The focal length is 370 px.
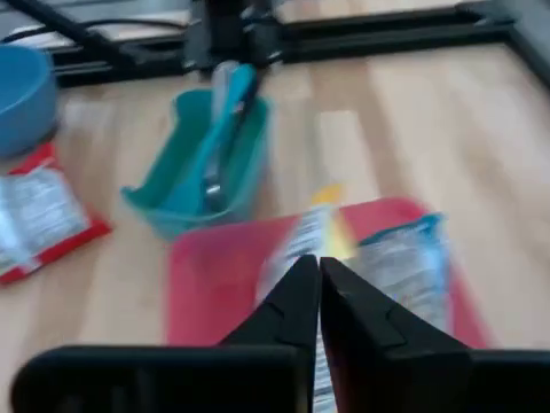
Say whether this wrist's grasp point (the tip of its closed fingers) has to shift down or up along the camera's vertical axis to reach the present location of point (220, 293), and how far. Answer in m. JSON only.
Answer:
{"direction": "down", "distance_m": 0.052}

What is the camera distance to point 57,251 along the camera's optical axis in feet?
1.099

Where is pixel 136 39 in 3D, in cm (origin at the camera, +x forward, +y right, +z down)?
(54.2, -19.9, -24.0)

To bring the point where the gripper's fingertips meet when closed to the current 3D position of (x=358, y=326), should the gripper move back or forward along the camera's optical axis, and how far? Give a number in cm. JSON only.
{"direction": "back", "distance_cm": 4.3}

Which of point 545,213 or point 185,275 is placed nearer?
point 185,275

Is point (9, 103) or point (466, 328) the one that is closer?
point (466, 328)

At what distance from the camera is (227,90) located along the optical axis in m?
0.366

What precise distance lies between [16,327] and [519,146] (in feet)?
1.639

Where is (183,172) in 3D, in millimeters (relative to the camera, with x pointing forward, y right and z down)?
(381, -92, -34)

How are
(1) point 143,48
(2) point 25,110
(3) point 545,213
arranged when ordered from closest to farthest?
(3) point 545,213 < (2) point 25,110 < (1) point 143,48

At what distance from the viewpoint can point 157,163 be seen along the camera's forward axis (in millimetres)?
356

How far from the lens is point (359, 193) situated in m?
0.363

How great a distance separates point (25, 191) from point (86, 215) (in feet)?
0.216

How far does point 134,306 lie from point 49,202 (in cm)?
12.4

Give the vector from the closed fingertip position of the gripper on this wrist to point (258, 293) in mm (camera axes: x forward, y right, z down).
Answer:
(186, -26, 49)

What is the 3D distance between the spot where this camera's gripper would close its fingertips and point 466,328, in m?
0.150

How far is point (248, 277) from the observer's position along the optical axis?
1.031 feet

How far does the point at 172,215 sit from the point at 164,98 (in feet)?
0.795

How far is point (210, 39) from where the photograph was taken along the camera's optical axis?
480 millimetres

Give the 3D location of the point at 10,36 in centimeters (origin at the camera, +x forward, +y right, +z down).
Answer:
(57.1, -39.9, -25.7)

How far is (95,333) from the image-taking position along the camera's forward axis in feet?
0.975

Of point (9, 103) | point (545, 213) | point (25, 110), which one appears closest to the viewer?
point (545, 213)

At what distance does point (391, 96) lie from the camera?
448 millimetres

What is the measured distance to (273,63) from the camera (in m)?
0.484

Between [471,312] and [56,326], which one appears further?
[56,326]

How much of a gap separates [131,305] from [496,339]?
286 millimetres

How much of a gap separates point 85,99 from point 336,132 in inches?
12.84
